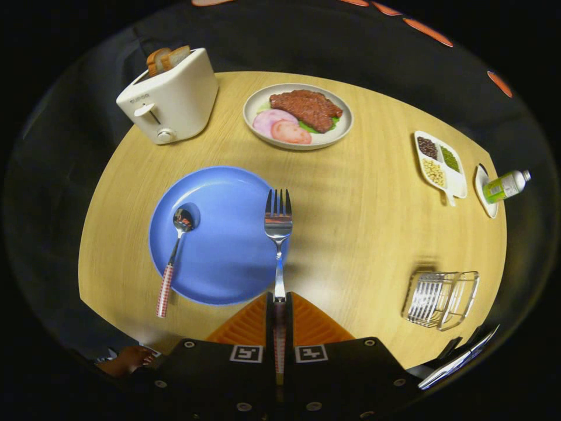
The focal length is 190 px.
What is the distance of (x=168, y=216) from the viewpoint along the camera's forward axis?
26.0cm

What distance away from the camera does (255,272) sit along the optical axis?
23.7 cm

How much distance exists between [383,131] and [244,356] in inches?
17.08

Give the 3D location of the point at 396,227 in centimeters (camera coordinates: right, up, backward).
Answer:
(18.2, -2.9, -26.1)

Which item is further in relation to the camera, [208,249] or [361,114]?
[361,114]

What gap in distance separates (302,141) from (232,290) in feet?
0.934

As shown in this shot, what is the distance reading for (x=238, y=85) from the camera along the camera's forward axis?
37.7 cm

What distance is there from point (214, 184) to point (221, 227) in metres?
0.077

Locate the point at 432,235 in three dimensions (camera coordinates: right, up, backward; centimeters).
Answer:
(26.5, -4.7, -25.3)

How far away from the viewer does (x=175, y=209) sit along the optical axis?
266 millimetres

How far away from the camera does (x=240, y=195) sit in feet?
0.898

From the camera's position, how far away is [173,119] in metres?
0.252

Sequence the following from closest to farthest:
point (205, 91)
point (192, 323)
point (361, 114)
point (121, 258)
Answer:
point (192, 323), point (121, 258), point (205, 91), point (361, 114)

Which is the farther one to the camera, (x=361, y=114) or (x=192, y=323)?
(x=361, y=114)

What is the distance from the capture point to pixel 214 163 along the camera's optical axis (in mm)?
304

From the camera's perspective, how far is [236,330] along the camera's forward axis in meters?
0.080

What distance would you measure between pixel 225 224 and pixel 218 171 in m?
0.090

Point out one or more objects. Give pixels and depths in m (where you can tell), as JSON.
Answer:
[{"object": "green bottle", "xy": [506, 186]}, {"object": "fork", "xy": [278, 224]}, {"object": "white toaster", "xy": [169, 99], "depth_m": 0.206}, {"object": "spoon", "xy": [175, 251], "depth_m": 0.229}, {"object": "wire cutlery holder", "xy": [441, 298]}, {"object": "blue plate", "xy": [220, 257], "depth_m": 0.249}]
